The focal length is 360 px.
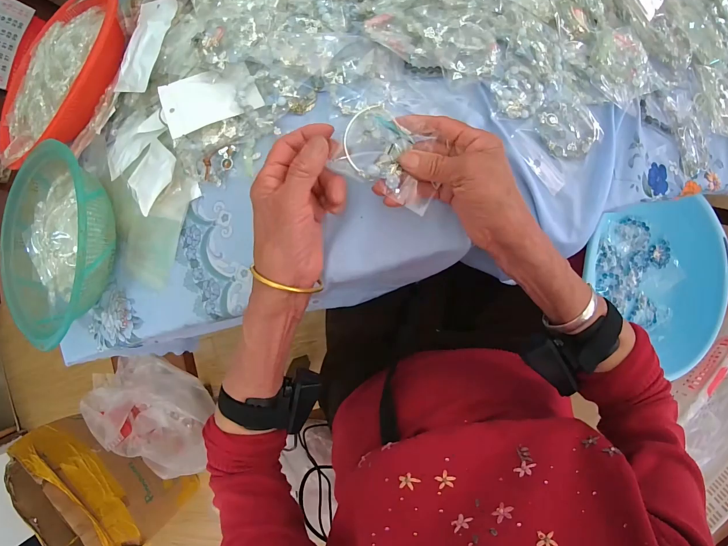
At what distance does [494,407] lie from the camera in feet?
1.08

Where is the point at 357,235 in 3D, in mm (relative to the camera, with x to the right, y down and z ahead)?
(-6, -34, 320)

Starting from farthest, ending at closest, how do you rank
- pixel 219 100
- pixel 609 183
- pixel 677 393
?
1. pixel 677 393
2. pixel 219 100
3. pixel 609 183

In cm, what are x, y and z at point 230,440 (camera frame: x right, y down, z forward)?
(-12.2, 15.1, 28.2)

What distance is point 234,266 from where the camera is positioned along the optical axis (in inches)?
13.34

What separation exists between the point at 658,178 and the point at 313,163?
0.35 metres

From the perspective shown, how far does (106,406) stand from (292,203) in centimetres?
56.9

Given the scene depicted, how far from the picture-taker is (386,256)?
1.041ft

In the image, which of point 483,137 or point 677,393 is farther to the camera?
point 677,393

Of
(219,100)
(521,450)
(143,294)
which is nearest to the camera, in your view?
(521,450)

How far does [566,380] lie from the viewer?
0.897 ft

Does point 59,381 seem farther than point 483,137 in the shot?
Yes

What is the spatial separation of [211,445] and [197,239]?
0.21 meters

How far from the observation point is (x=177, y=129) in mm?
292

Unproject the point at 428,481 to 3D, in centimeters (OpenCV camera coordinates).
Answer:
(5.0, 15.6, 23.1)

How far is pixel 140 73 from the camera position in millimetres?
296

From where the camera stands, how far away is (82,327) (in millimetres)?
376

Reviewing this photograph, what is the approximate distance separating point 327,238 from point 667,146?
39.5 cm

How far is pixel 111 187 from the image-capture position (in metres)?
0.35

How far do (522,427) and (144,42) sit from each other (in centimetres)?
56.0

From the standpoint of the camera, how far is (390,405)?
1.201ft

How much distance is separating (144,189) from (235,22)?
20.5cm
